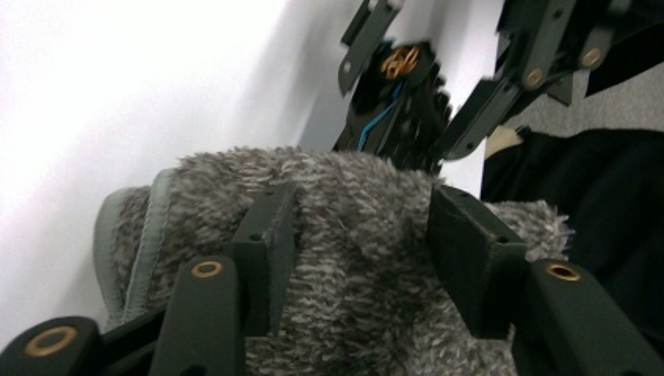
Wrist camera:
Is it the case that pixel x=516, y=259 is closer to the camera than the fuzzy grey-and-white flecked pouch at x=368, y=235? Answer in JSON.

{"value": true}

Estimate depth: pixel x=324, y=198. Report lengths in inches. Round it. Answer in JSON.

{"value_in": 4}

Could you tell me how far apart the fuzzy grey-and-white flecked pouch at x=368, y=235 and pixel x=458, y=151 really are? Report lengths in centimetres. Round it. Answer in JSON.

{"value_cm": 7}

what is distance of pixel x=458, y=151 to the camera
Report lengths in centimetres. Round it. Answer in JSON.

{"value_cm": 15}

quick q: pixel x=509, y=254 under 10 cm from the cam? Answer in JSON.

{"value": true}

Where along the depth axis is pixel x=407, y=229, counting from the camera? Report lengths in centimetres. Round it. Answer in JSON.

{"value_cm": 10}

